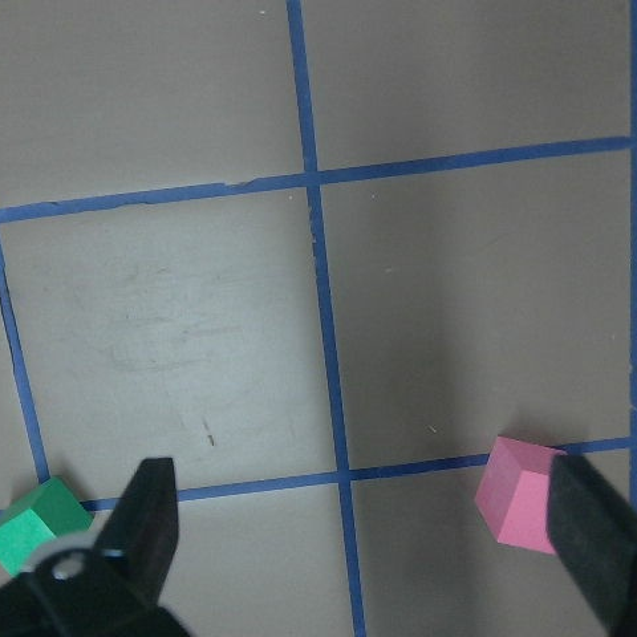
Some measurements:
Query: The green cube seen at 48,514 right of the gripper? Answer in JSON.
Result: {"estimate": false}
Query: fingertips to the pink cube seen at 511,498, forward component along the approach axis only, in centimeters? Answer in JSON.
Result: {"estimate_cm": 26.6}
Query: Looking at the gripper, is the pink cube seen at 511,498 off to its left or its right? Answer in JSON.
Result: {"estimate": "right"}
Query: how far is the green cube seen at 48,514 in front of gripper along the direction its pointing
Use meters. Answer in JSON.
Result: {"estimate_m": 0.269}
